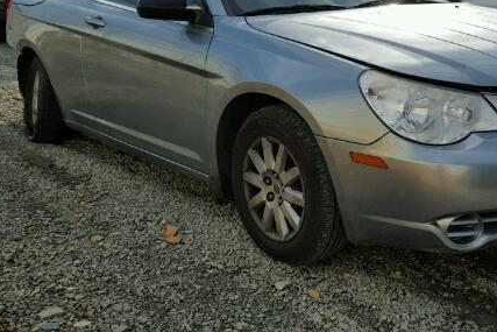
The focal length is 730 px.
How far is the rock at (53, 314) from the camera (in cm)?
300.2
